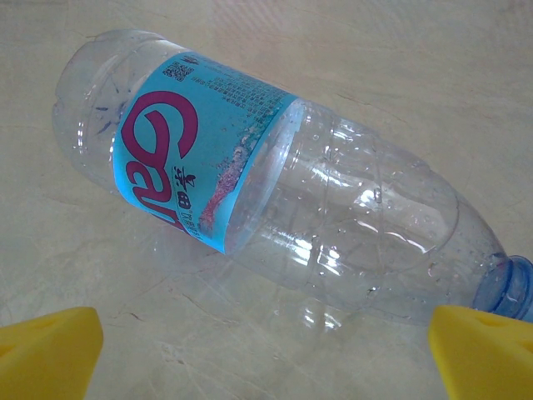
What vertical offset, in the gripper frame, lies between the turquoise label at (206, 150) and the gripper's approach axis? Shift 1.6 inches up to line up.
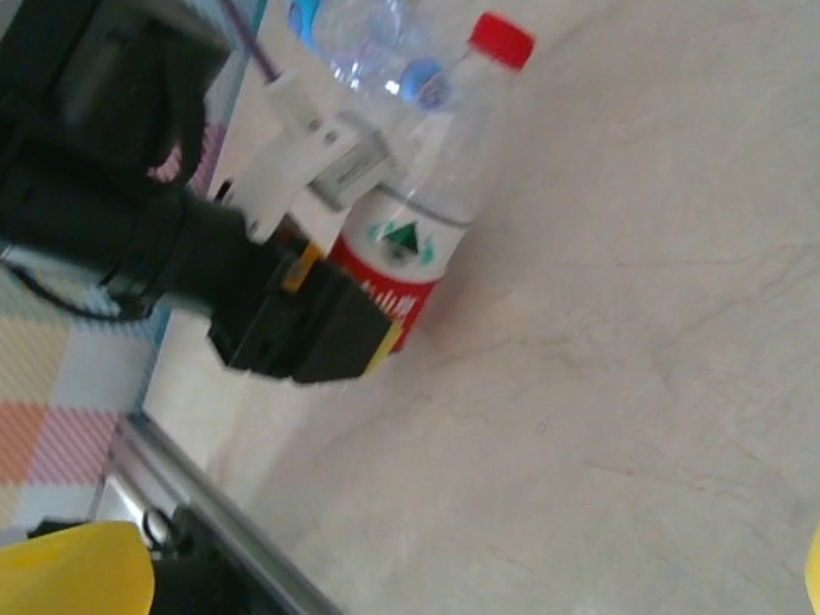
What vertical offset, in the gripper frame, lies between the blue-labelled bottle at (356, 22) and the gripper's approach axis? Shift 1.7 inches up to line up.
